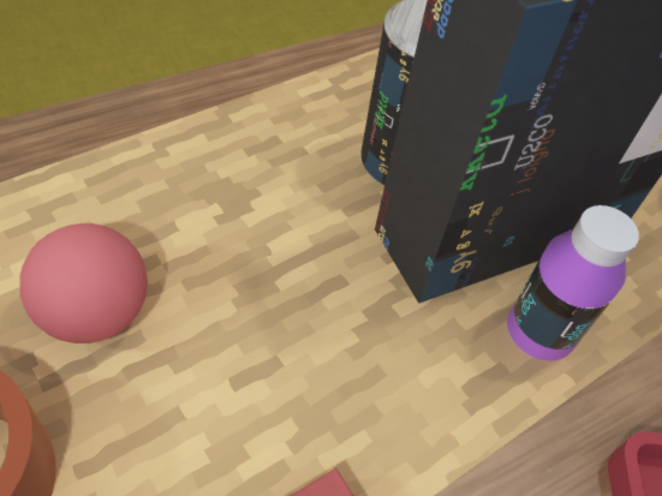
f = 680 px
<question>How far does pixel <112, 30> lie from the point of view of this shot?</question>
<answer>Its depth is about 201.4 centimeters.</answer>
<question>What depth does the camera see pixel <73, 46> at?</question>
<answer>Pixel <73, 46> sits about 195.7 centimeters away.</answer>
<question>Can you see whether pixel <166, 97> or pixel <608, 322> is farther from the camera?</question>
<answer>Farther: pixel <166, 97></answer>
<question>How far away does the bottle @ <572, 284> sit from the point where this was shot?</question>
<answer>It's about 36.0 centimeters away.</answer>
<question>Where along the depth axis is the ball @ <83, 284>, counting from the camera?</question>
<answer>The camera is 35.1 centimeters from the ball @ <83, 284>.</answer>
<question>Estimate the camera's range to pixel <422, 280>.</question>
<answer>Around 41.8 centimeters.</answer>
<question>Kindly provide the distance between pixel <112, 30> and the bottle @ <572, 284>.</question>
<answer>Roughly 194.2 centimeters.</answer>
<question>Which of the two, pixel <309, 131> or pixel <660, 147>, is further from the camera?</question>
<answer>Looks like pixel <309, 131>.</answer>
